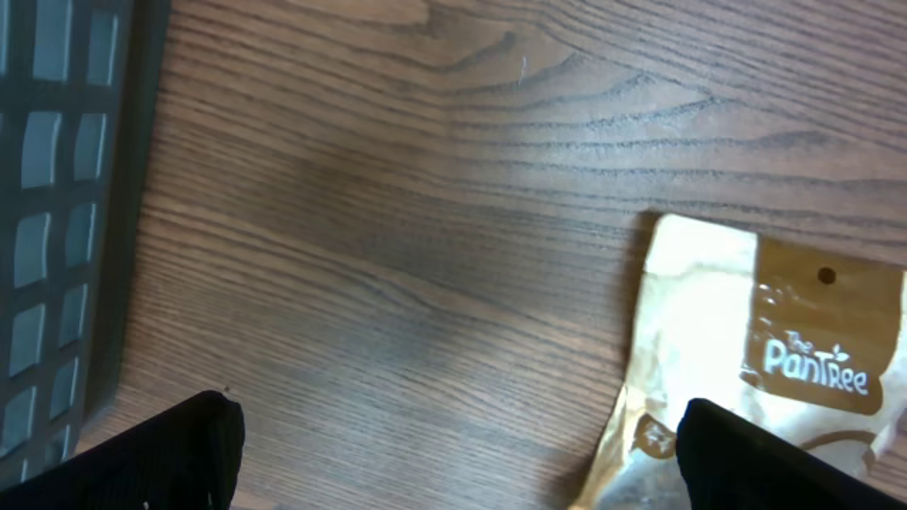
Would you say the packet seen at (770, 330) is less than 47 cm from the gripper's fingertips? Yes or no?
yes

